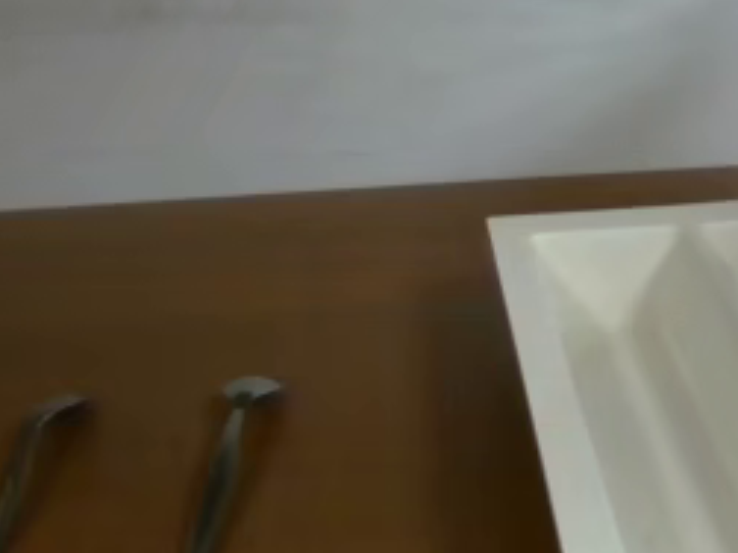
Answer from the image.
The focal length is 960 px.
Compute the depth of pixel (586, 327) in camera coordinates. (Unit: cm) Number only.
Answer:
45.6
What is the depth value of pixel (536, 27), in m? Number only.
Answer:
0.579
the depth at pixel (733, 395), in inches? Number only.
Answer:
14.7
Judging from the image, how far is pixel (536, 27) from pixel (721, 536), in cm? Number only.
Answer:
34.4
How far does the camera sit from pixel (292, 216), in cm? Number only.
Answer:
60.9
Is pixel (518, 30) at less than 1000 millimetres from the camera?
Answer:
Yes.
